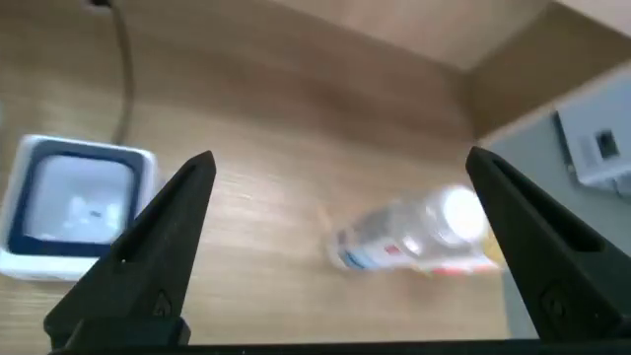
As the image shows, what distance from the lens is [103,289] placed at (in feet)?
0.217

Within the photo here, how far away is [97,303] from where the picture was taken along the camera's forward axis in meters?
0.064

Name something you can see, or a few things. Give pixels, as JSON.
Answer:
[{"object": "clear plastic bottle", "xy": [414, 242]}, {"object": "pale wood-grain counter", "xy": [247, 98]}]

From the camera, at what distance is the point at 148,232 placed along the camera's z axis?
8.1 cm

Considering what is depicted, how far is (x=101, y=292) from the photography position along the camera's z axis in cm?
6.6
